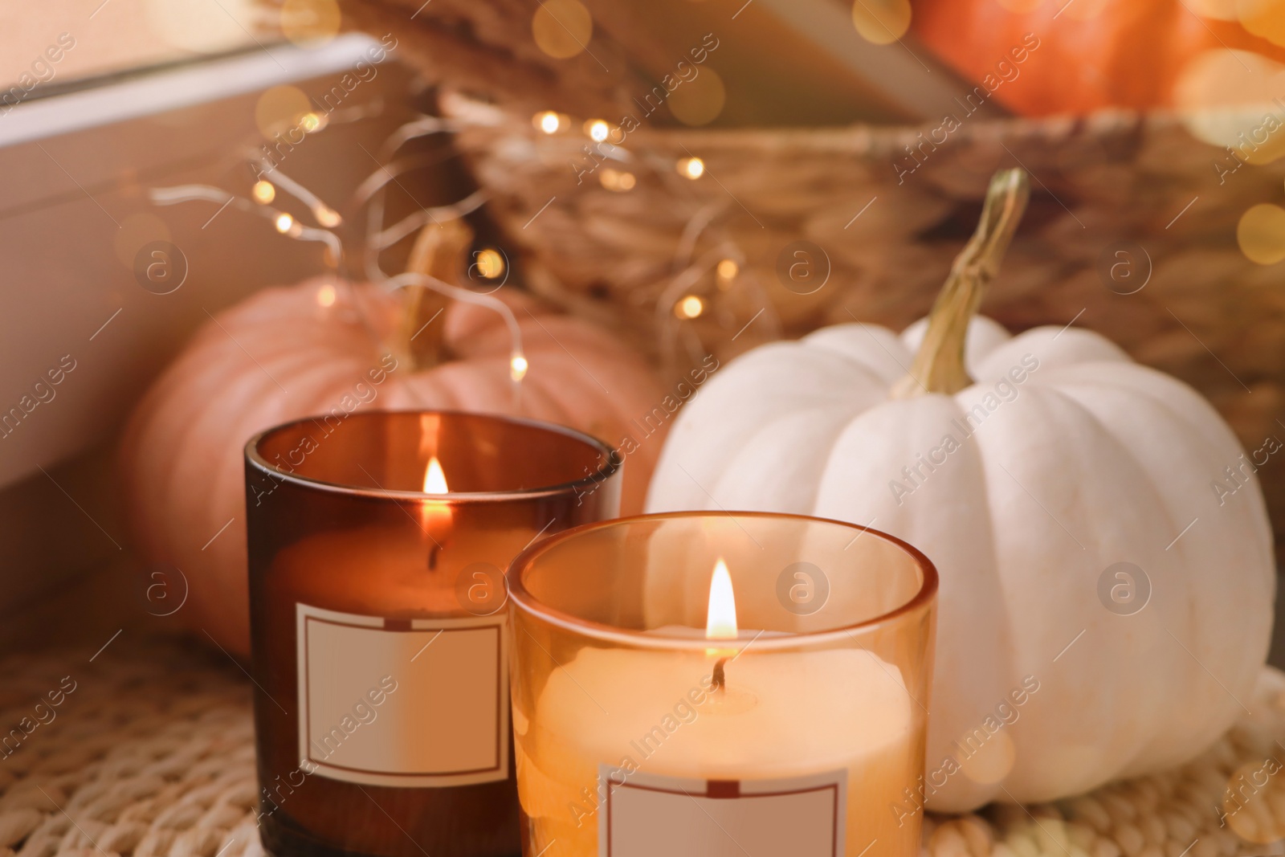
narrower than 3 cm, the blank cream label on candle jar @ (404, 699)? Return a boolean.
false
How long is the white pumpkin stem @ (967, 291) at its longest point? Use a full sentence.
Tip to tip, the white pumpkin stem @ (967, 291) measures about 6.0 cm.
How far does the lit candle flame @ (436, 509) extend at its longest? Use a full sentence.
The physical length of the lit candle flame @ (436, 509) comes to roughly 2.3 cm.
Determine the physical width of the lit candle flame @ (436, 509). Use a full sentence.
A gripper closing on the lit candle flame @ (436, 509) needs an opening of about 0.6 cm.
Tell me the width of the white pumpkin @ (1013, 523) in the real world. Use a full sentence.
The span of the white pumpkin @ (1013, 523) from edge to edge is 13.9 cm.
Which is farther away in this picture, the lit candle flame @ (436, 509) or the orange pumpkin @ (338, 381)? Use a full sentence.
Of the lit candle flame @ (436, 509) and the orange pumpkin @ (338, 381), the camera is farther from the orange pumpkin.
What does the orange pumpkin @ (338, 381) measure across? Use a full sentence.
Measured across, the orange pumpkin @ (338, 381) comes to 14.7 cm.
